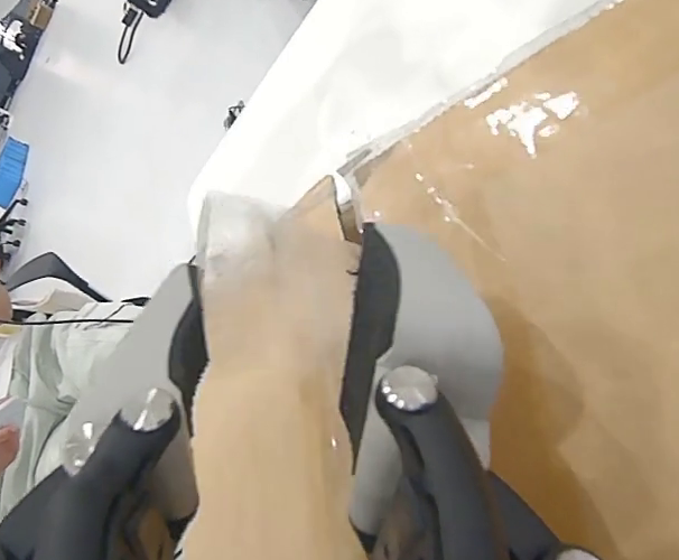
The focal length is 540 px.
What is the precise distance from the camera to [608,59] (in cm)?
12.4

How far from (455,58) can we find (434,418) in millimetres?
396

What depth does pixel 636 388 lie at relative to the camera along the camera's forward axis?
10.2cm

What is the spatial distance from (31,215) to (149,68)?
1607 mm

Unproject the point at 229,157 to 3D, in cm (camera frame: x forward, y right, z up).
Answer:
(61.0, -13.2, 14.1)

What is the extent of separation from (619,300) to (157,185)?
8.061 feet

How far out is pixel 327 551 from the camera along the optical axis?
148 mm

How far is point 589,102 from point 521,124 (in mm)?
16

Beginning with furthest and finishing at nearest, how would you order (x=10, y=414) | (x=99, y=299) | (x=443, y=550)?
(x=99, y=299) → (x=10, y=414) → (x=443, y=550)

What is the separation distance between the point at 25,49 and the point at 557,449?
5608 millimetres

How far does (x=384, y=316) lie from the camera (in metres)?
0.10

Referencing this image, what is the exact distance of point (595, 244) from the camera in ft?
0.38

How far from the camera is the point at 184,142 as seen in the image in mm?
2272

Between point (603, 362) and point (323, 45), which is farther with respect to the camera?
point (323, 45)

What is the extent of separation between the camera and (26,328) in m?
0.91

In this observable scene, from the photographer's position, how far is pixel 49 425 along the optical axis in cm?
85.6

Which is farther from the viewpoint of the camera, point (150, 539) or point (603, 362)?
point (603, 362)

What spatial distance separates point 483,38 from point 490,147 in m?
0.31

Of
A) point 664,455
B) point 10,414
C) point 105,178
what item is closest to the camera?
point 664,455

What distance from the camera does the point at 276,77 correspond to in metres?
0.58

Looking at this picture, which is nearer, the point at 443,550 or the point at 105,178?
the point at 443,550

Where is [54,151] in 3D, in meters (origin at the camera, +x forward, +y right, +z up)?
(3.558, -2.015, 0.896)

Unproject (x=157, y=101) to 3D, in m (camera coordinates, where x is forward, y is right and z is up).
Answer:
(2.588, -0.925, 0.890)
